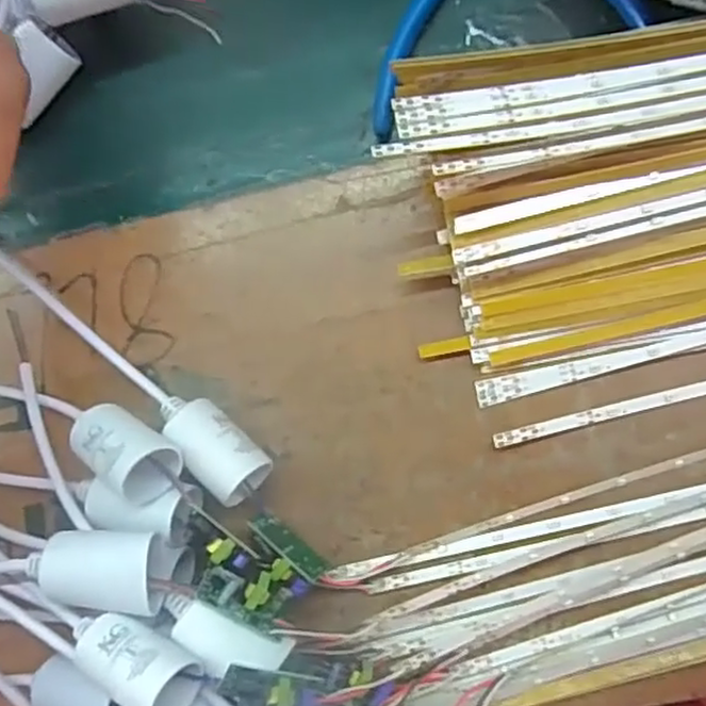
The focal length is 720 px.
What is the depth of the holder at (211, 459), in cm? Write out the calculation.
Endpoints: (172, 409), (257, 491)
Real size: about 5.2 cm
Size in the image = sqrt((257 - 172)^2 + (491 - 409)^2) = 118 px
Distance from the camera = focal length * real size / size in the image = 720 * 5.2 / 118 = 31.7 cm
